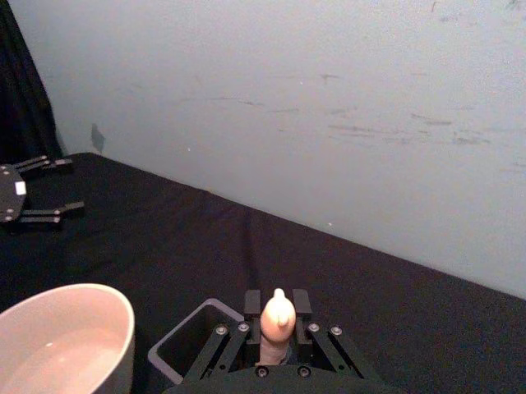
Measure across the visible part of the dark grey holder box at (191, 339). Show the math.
Actual span ≈ 5.3 cm
Endpoints: (160, 371), (226, 305)
Apparent span = √((226 − 160)² + (371 − 305)²) = 93 px
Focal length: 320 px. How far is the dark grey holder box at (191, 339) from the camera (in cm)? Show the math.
Distance = focal length × actual span ÷ apparent span = 320 × 5.3 ÷ 93 = 18.2 cm
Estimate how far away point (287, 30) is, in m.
0.390
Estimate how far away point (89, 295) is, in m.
0.300
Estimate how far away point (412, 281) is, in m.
0.381
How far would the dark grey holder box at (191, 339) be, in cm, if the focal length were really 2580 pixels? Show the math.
Distance = focal length × actual span ÷ apparent span = 2580 × 5.3 ÷ 93 = 147.0 cm
